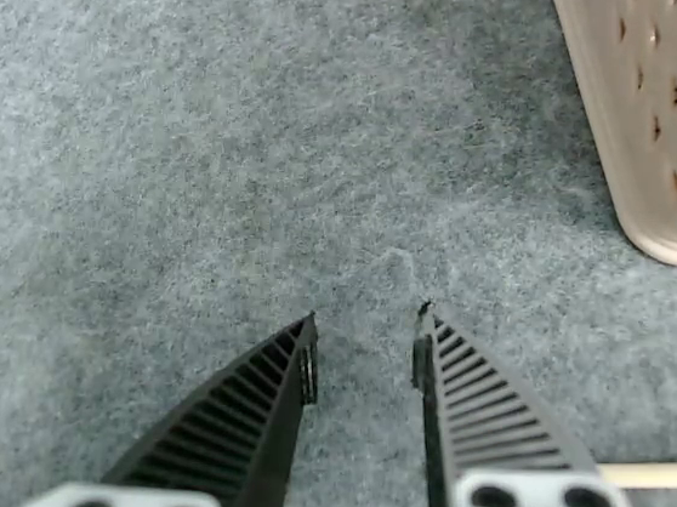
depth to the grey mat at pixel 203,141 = 8.1 in.
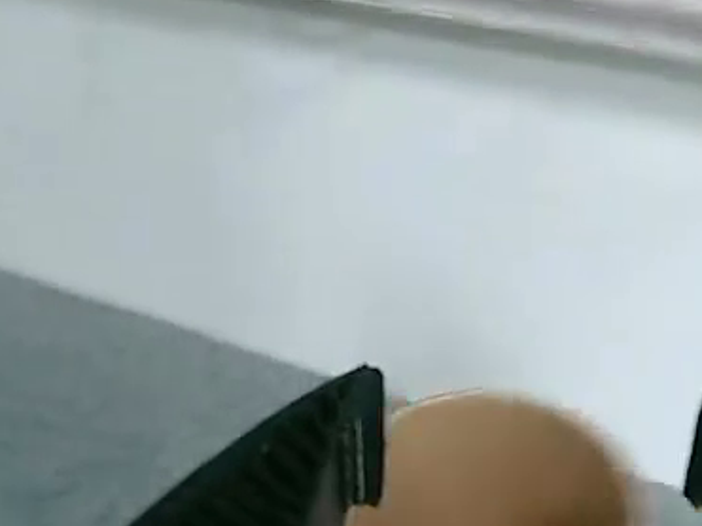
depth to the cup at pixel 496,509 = 9.9 in.
